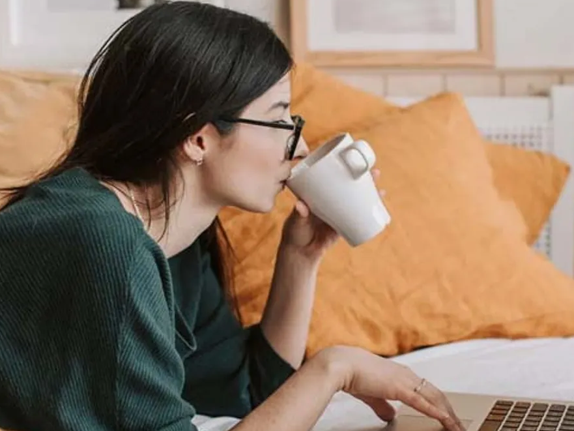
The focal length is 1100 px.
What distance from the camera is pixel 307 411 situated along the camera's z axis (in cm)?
110

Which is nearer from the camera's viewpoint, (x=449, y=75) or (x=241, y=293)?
(x=241, y=293)

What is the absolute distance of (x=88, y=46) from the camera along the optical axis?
218 centimetres

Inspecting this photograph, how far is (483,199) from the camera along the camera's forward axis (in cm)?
181

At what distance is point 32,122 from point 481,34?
929 mm

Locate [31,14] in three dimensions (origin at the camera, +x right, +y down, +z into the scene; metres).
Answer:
(-0.49, -0.39, 2.17)

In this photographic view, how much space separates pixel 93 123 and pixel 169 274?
0.83 feet

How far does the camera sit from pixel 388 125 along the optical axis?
184 centimetres

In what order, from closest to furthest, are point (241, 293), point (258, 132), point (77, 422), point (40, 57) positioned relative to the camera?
point (77, 422), point (258, 132), point (241, 293), point (40, 57)

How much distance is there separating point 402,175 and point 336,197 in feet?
1.48

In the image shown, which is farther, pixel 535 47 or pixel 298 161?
pixel 535 47

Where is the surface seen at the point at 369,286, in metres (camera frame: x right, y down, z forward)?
(0.13, 0.11, 1.68)

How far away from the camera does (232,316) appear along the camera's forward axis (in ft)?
5.10

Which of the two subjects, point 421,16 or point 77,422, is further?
point 421,16

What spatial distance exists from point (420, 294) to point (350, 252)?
127 mm

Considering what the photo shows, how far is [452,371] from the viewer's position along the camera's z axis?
1548 millimetres

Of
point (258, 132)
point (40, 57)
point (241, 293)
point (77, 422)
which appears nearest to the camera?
point (77, 422)

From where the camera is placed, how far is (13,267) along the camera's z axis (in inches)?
41.4

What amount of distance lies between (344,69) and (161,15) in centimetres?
103

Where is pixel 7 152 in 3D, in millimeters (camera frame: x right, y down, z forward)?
(-445, -100, 1781)

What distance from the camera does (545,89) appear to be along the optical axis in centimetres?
219

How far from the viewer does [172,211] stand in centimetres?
125

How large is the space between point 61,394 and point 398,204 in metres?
0.86
